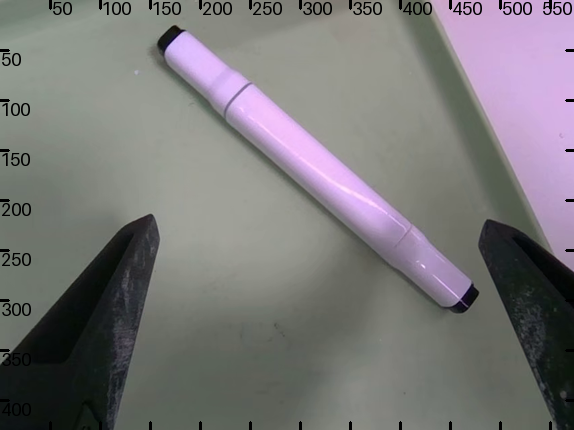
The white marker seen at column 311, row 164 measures 0.016 m across.
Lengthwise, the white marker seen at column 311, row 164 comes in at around 0.150 m.
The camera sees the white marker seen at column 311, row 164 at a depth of 0.158 m.
